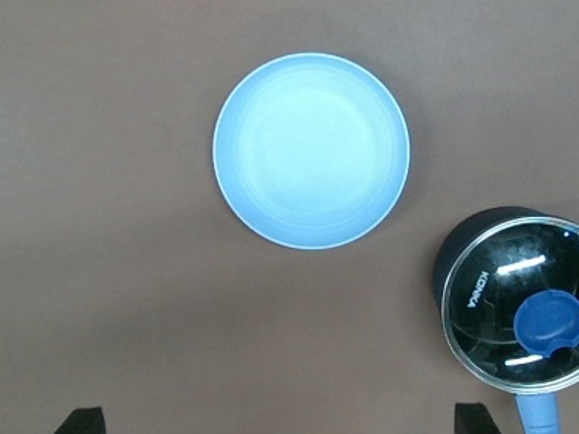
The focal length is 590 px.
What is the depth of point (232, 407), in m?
0.668
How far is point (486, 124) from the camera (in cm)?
61.3
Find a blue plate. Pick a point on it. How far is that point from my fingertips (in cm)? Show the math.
Where the fingertips would meet: pixel (281, 416), depth ≈ 16.4 cm
Blue plate: pixel (310, 150), depth ≈ 62.0 cm
Ahead = object depth - fingertip depth = 62.0 - 16.4 = 45.6 cm
Right of the fingertips ≈ 0.1 cm
Down from the fingertips ≈ -11.3 cm
Straight-line distance = √(ahead² + right² + down²) = √(45.6² + 0.1² + (-11.3)²) = 47.0 cm
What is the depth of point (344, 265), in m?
0.641
